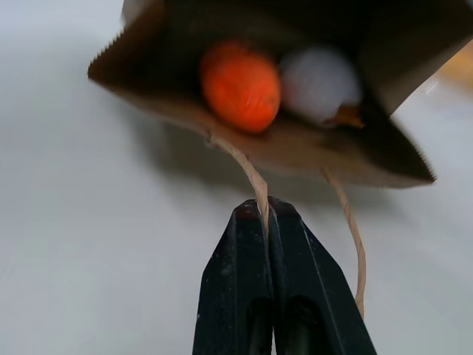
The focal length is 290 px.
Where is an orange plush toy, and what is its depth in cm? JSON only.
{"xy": [239, 79], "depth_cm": 18.6}
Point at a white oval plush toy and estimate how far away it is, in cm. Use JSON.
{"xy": [322, 92], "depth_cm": 20.6}
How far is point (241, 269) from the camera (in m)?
0.062
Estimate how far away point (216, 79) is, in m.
0.188
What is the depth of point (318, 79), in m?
0.205
